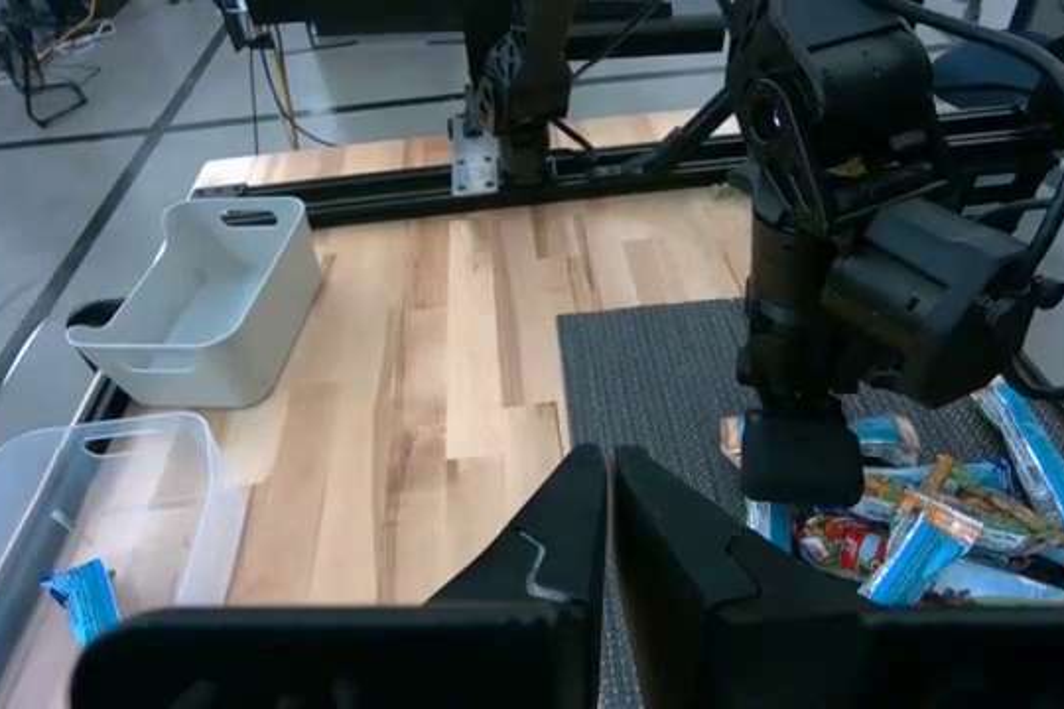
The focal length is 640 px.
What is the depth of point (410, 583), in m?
0.412
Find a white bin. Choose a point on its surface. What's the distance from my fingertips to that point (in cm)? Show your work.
Where the fingertips would meet: pixel (606, 472), depth ≈ 11.0 cm
White bin: pixel (223, 274), depth ≈ 63.8 cm
Ahead = object depth - fingertip depth = 63.8 - 11.0 = 52.8 cm
Right of the fingertips ≈ -33.5 cm
Down from the fingertips ≈ -10.5 cm
Distance = √(ahead² + right² + down²) = √(52.8² + (-33.5)² + (-10.5)²) = 63.4 cm
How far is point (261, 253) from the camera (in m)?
0.628
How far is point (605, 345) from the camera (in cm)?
54.7
